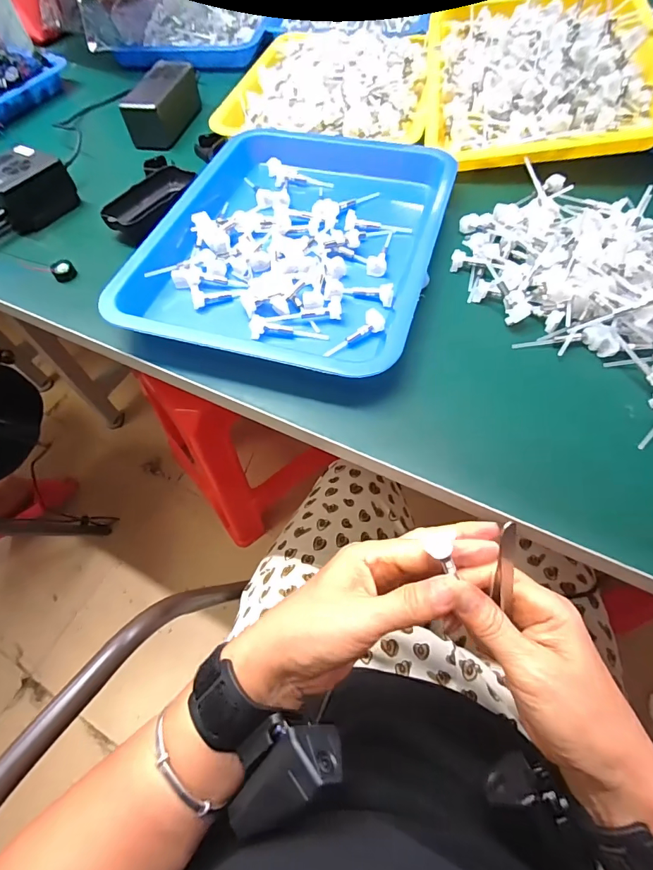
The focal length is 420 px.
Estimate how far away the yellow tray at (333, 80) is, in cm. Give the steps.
Opposite edges: (209, 120), (424, 126)
Physical size ≈ 28.3 cm
Size in the image = √((424 - 209)² + (126 - 120)²) = 215 px
Distance from the camera = focal length · physical size / size in the image = 420 · 28.3 / 215 = 55.3 cm
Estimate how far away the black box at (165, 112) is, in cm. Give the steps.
Opposite edges: (160, 61), (160, 151)
Physical size ≈ 11.7 cm
Size in the image = 151 - 61 = 90 px
Distance from the camera = focal length · physical size / size in the image = 420 · 11.7 / 90 = 54.6 cm
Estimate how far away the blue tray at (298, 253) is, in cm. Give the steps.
Opposite edges: (105, 286), (402, 352)
Physical size ≈ 30.1 cm
Size in the image = √((402 - 105)² + (352 - 286)²) = 304 px
Distance from the camera = focal length · physical size / size in the image = 420 · 30.1 / 304 = 41.6 cm
